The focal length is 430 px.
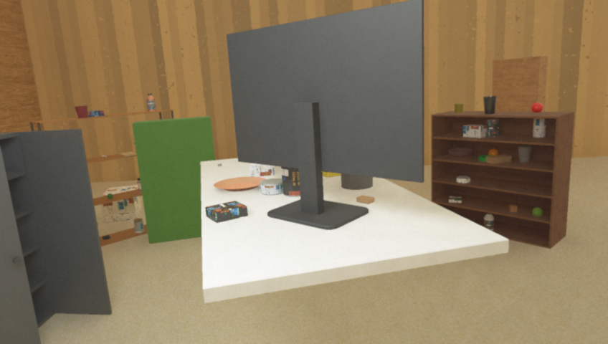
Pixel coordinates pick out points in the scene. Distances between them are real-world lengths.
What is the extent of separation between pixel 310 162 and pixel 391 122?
0.740 ft

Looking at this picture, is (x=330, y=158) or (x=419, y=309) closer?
(x=330, y=158)

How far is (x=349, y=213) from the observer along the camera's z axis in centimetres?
104.4

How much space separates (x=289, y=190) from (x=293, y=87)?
0.330m

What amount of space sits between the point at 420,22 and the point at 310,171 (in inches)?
16.20

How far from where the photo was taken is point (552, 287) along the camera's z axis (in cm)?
205.5

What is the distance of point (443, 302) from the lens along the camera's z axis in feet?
6.515

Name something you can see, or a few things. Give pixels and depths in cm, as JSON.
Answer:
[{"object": "box", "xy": [226, 211], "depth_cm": 106.8}, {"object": "monitor", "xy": [332, 102], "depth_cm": 98.3}, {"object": "plate", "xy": [239, 183], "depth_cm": 145.6}]

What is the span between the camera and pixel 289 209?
1104 mm

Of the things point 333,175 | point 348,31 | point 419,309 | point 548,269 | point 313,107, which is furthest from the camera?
point 548,269

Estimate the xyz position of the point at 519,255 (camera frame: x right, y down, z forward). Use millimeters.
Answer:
(1219, 473, 2431)

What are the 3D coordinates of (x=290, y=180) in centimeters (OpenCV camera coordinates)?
(-3.8, 2.4, 124.5)

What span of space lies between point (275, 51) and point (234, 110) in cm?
23.0

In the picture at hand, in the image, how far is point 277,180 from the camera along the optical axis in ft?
4.377

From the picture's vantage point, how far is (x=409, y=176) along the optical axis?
2.923 feet

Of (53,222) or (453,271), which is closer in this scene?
(53,222)

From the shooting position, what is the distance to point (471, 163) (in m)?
2.752

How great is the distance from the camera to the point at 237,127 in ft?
3.993
